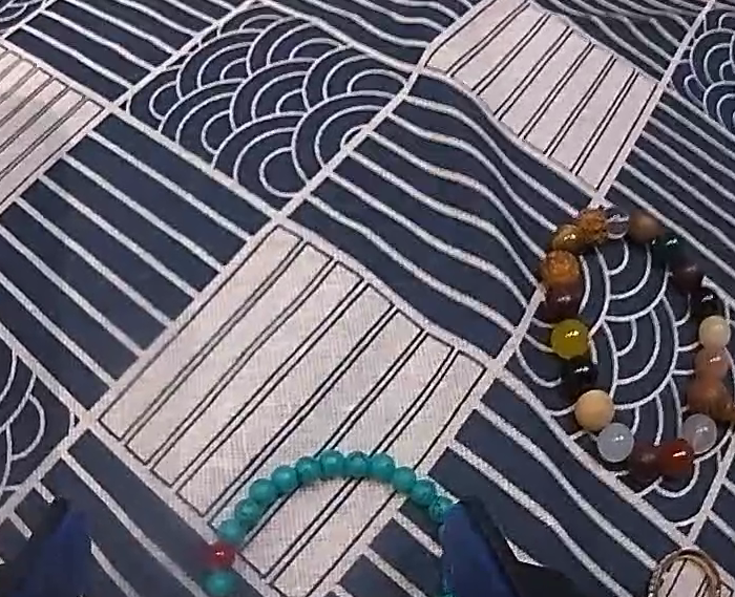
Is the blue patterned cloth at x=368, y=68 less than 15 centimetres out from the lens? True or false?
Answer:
False
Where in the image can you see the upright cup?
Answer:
Not in this picture
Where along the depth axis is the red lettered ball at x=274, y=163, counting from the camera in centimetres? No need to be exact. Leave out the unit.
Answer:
Not in frame
